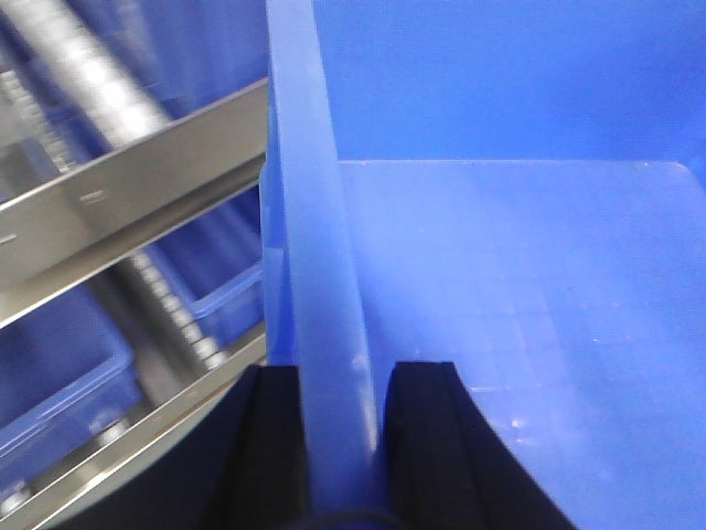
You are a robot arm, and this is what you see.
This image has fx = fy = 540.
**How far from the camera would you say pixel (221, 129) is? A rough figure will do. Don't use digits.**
four hundred millimetres

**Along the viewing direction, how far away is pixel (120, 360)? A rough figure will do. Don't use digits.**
seven hundred three millimetres

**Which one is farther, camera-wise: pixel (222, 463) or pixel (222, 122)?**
pixel (222, 122)

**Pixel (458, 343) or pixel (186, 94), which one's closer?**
pixel (458, 343)

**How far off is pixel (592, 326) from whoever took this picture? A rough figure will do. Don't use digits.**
three hundred twenty-four millimetres

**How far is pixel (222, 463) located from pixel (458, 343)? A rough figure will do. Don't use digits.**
two hundred forty millimetres

